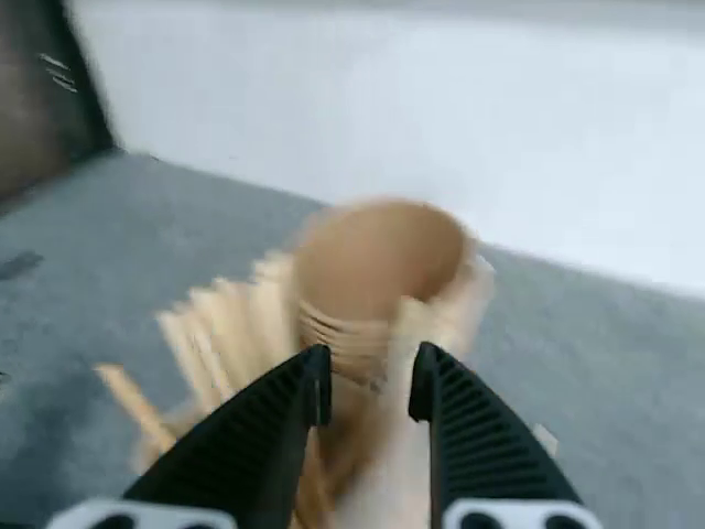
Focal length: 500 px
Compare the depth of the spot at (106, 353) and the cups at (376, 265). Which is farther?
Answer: spot at (106, 353)
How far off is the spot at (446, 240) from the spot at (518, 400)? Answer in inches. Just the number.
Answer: 7
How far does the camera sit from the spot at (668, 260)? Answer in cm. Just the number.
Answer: 41
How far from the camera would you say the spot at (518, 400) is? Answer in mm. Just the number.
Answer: 341
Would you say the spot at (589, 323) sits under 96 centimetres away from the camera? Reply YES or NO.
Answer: YES
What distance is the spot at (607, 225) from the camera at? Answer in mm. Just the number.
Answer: 415
